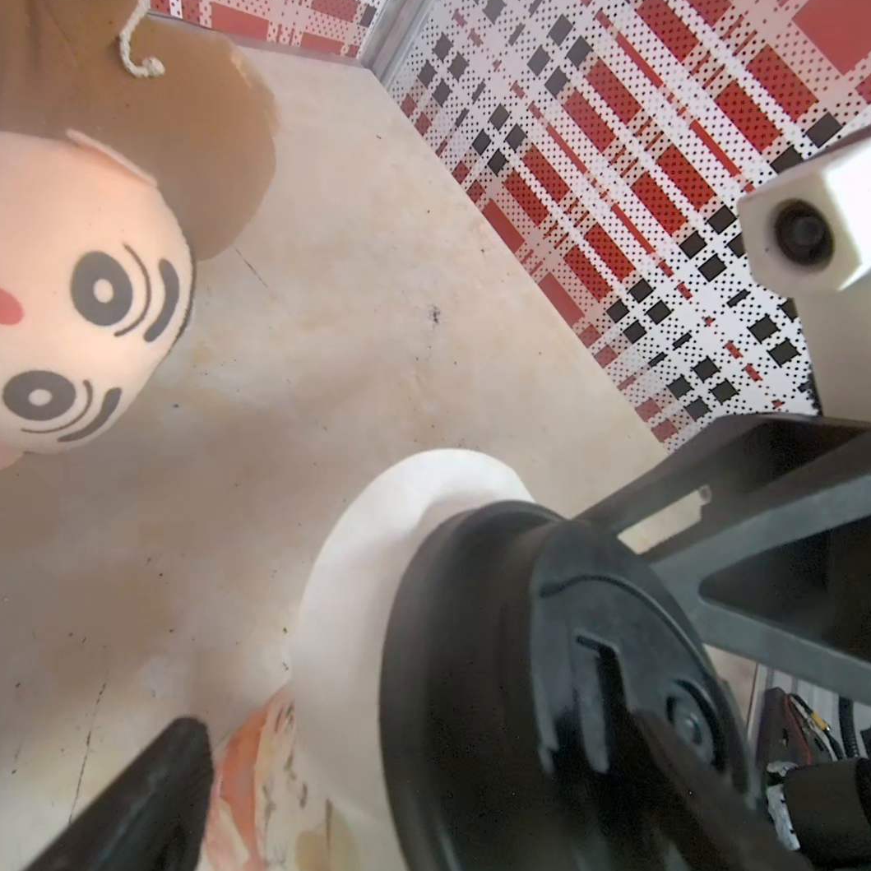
Prompt: If the end effector should aim straight at the brown plush, what in-plane move is needed?
A. left: 15.7 centimeters; up: 12.8 centimeters B. right: 15.7 centimeters; down: 12.8 centimeters C. right: 15.7 centimeters; up: 12.8 centimeters D. left: 15.7 centimeters; down: 12.8 centimeters
Response: A. left: 15.7 centimeters; up: 12.8 centimeters

Prompt: Is the gripper going to be short of the brown plush even after moving 49 centimeters in the direction it points?
A. Yes B. No
Response: B. No

